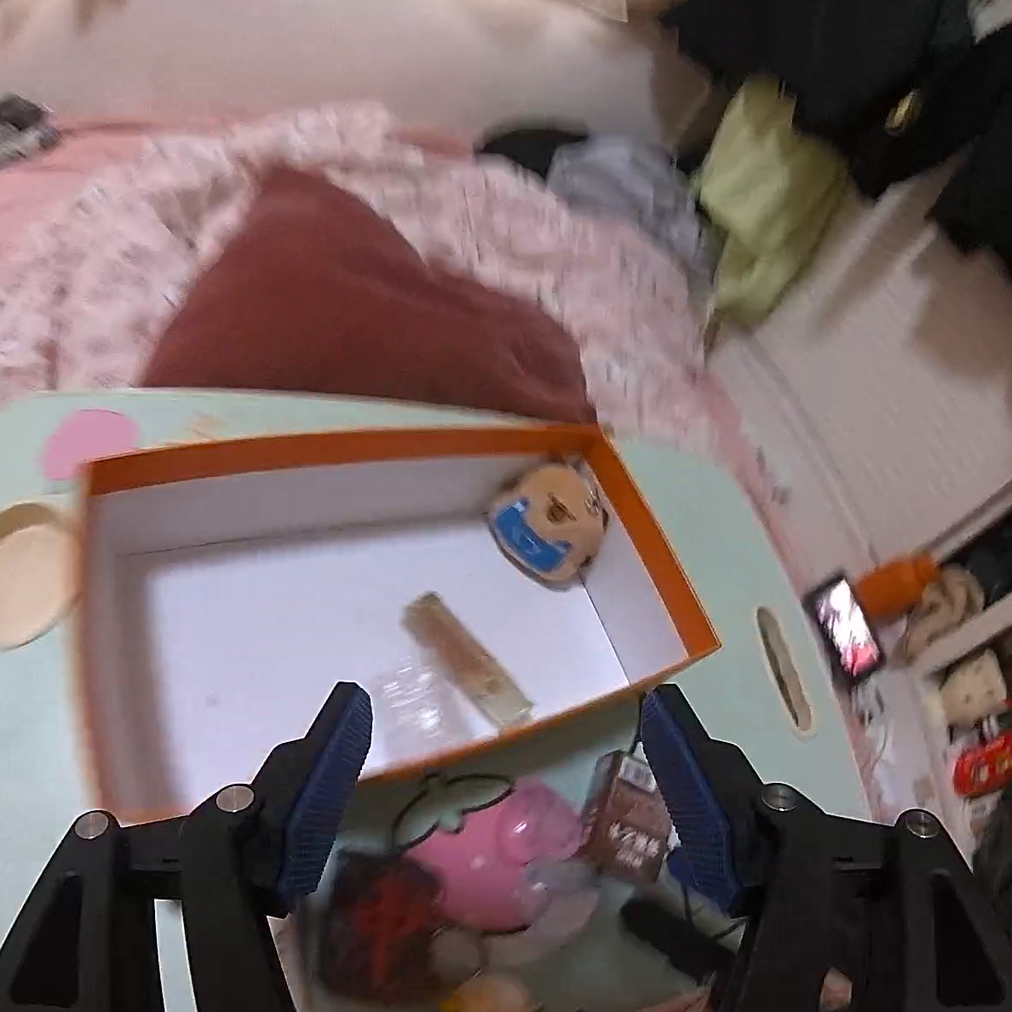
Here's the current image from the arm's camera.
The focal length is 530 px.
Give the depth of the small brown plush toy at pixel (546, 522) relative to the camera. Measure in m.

0.259 m

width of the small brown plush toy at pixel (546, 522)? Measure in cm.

5.7 cm

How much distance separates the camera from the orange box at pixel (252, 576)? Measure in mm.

220 mm

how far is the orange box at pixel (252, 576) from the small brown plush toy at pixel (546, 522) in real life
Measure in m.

0.143 m

